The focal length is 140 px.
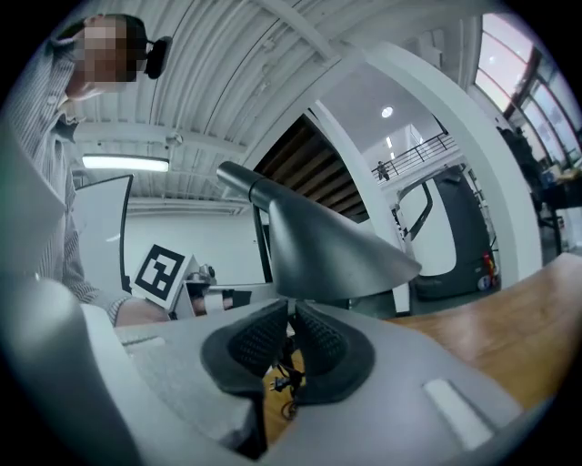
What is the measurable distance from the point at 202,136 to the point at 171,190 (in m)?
1.480

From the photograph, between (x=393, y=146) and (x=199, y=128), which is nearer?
(x=199, y=128)

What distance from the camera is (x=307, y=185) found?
2.534 metres

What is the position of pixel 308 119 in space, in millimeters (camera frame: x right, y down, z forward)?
(238, -1604, 1627)

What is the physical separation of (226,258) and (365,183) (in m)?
2.970

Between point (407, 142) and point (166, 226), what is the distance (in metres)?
9.053

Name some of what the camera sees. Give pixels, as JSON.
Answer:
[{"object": "shade", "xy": [332, 251]}]

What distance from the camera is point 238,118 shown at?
1.443 metres

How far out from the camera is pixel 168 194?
221.1cm

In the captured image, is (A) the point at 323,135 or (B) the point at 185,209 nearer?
(A) the point at 323,135

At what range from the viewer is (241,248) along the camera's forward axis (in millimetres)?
3228

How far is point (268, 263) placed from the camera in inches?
7.40

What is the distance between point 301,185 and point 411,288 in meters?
2.398

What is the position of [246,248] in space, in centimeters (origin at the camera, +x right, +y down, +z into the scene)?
(-112.6, 40.9, 332.9)

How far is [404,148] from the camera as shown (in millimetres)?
4684

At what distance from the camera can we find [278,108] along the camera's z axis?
1301mm

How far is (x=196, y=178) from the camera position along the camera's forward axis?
2.198 m

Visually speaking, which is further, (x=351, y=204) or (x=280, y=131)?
(x=351, y=204)
